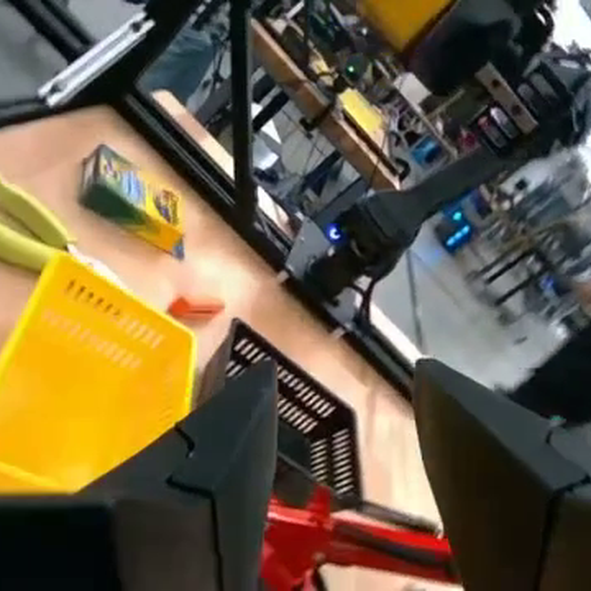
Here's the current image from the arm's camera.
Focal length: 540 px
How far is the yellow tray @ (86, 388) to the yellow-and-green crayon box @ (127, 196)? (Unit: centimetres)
Close to 20.3 centimetres.
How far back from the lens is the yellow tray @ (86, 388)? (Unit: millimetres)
Around 355 millimetres.
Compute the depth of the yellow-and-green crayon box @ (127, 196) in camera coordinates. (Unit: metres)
0.489 metres.
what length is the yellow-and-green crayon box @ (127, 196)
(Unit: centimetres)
It comes to about 10.6 centimetres.
